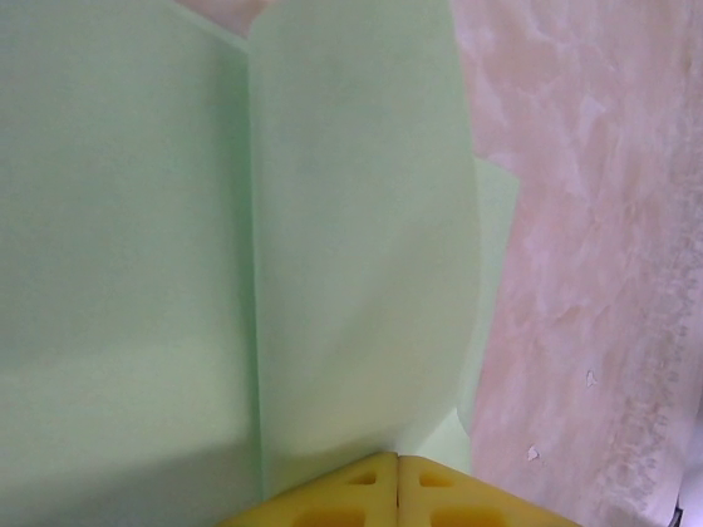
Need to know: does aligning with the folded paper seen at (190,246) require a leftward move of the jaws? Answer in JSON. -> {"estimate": true}
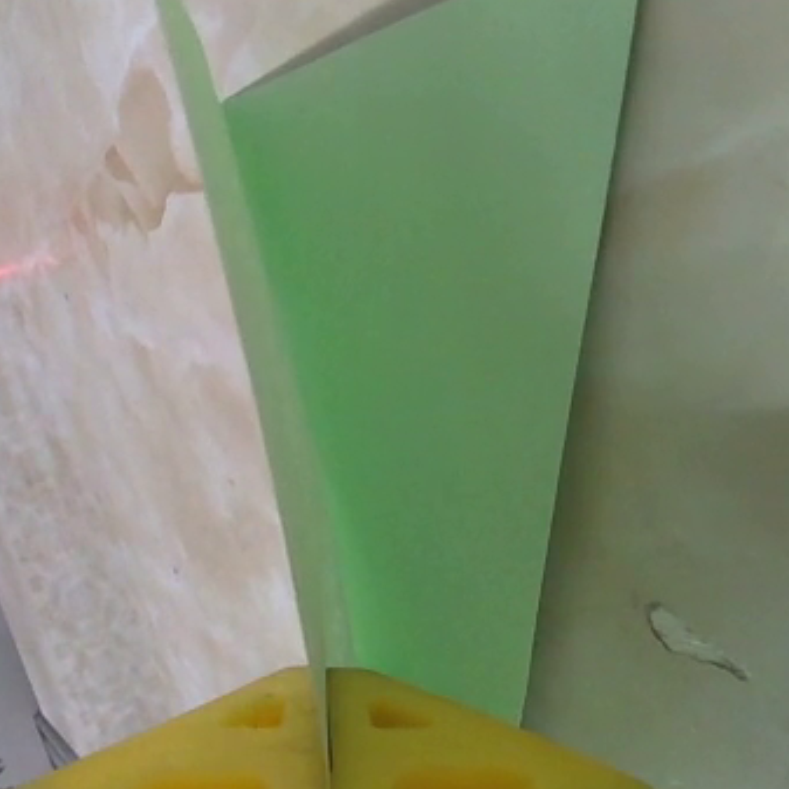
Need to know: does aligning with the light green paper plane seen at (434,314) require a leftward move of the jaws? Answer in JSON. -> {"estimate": false}
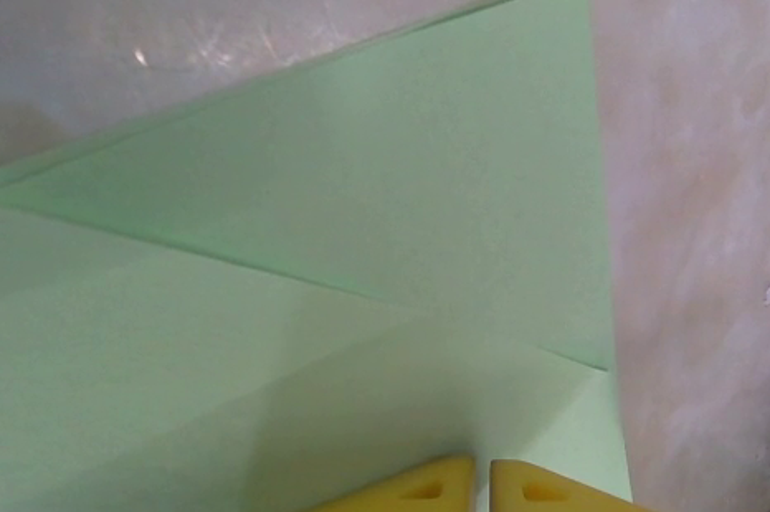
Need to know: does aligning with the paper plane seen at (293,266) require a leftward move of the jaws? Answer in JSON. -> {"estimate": true}
